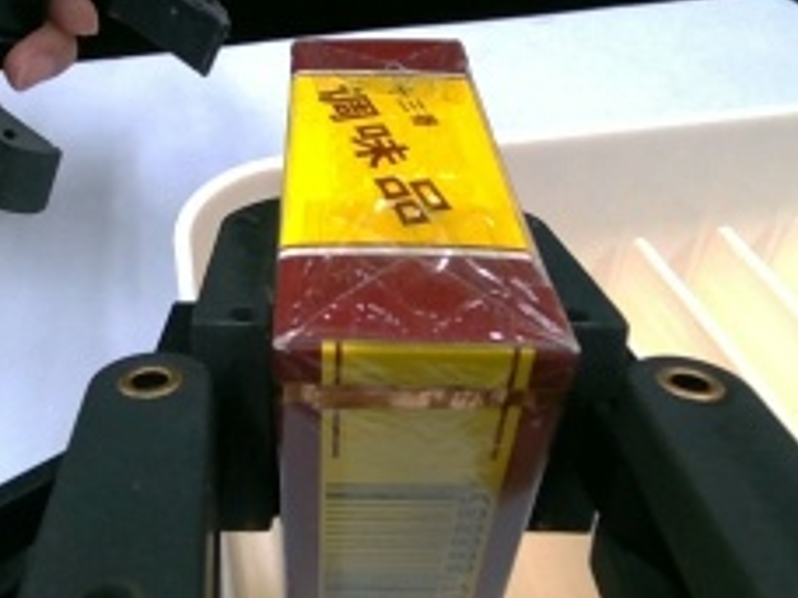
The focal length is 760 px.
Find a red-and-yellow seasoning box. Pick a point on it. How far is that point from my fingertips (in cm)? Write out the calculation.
Where the fingertips would meet: at (370, 281), depth ≈ 11.2 cm
Red-and-yellow seasoning box: at (421, 333), depth ≈ 6.8 cm
Forward = object depth - fingertip depth = 6.8 - 11.2 = -4.4 cm
Right of the fingertips ≈ 0.1 cm
Down from the fingertips ≈ 0.2 cm
Total distance = √(forward² + right² + down²) = √((-4.4)² + 0.1² + 0.2²) = 4.4 cm
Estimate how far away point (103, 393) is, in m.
0.071
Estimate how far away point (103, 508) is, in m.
0.056
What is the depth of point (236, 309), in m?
0.082
